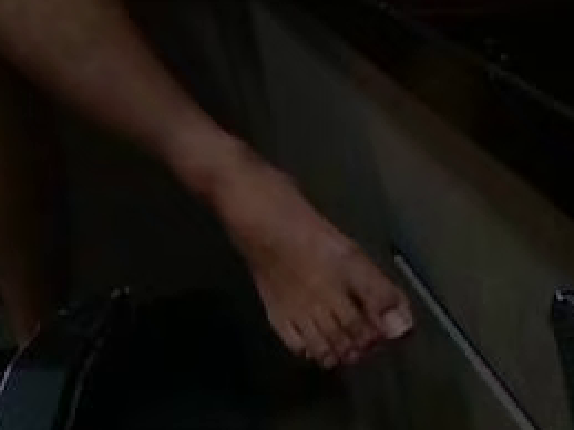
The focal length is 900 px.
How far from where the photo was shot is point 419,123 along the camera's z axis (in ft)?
1.74

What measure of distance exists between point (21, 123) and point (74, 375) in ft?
2.42

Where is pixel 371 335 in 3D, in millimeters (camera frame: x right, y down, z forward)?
(57, 82, 617)

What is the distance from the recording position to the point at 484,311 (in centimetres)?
53.0

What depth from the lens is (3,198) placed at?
2.651 feet

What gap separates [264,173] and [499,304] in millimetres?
239

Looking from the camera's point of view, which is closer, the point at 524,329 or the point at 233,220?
the point at 524,329

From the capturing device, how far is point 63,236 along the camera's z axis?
0.87m

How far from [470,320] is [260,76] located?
24.99 inches

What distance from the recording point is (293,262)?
63.6cm

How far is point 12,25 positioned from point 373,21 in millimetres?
326

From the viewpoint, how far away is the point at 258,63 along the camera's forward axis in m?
1.12

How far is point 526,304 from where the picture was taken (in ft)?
1.46

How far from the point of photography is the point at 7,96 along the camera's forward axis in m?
0.77

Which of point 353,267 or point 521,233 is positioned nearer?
point 521,233

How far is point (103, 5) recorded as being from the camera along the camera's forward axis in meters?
0.70

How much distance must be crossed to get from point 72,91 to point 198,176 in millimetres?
120

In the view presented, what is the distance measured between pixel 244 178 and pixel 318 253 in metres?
0.08

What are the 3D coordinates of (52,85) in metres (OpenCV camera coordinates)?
(-0.183, -0.101, 0.694)

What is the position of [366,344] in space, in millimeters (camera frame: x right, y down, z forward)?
(54, 88, 620)

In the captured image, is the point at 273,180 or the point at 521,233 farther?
the point at 273,180
